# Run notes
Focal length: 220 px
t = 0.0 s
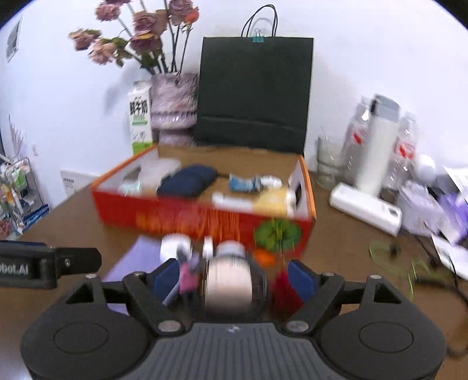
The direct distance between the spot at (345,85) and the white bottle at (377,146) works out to 19.7 cm.
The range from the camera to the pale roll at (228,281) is 19.7 cm.
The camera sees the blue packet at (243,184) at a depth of 41.9 cm.
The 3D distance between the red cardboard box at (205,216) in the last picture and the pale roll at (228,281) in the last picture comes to 9.2 cm.
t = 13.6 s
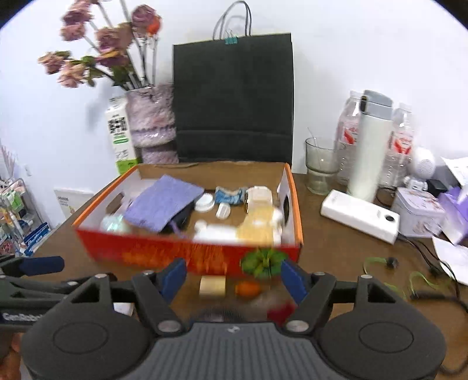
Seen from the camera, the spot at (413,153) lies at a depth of 37.6 cm.
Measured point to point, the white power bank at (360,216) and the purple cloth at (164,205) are 33.5 cm apart.
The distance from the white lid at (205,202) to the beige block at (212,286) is 18.1 cm.
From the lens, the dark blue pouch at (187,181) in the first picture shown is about 38.4 cm away.
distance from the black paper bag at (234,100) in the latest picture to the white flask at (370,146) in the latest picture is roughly 26.9 cm
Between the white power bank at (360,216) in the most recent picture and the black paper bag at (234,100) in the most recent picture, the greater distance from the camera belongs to the black paper bag.
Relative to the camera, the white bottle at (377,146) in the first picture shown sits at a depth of 34.3 cm.
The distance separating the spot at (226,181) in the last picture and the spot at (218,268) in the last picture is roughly 21.9 cm.
